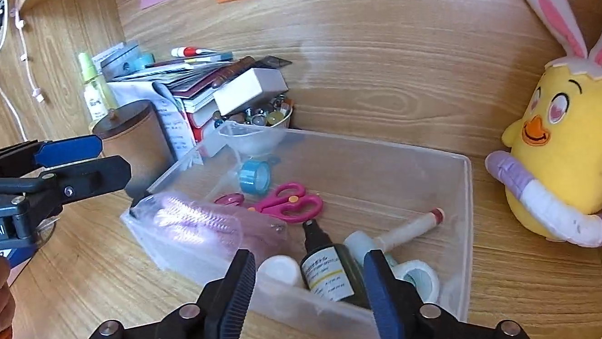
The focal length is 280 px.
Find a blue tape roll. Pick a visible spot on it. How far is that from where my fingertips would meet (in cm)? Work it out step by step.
Where the fingertips would meet: at (309, 266), depth ~ 12.9 cm
Blue tape roll: at (255, 175), depth ~ 29.3 cm
Forward = object depth - fingertip depth = 29.3 - 12.9 = 16.4 cm
Right of the fingertips ~ -5.5 cm
Down from the fingertips ~ -5.1 cm
Total distance = sqrt(forward**2 + right**2 + down**2) = sqrt(16.4**2 + (-5.5)**2 + (-5.1)**2) = 18.0 cm
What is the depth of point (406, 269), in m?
0.18
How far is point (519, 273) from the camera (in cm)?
19.5
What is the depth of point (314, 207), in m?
0.29
